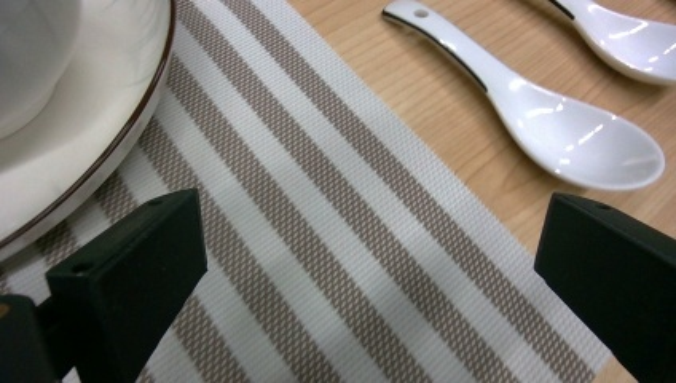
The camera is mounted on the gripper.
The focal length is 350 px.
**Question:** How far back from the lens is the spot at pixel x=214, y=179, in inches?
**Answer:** Somewhere near 5.3 in.

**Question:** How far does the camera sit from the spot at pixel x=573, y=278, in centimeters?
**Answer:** Roughly 7.7 cm from the viewpoint.

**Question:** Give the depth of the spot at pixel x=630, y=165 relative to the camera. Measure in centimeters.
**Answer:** I'd say 13.6 cm.

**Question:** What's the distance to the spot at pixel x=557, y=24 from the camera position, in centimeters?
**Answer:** Its depth is about 18.4 cm.

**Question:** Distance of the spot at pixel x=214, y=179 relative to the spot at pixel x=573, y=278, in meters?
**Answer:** Close to 0.118 m.

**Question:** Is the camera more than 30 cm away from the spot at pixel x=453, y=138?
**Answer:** No

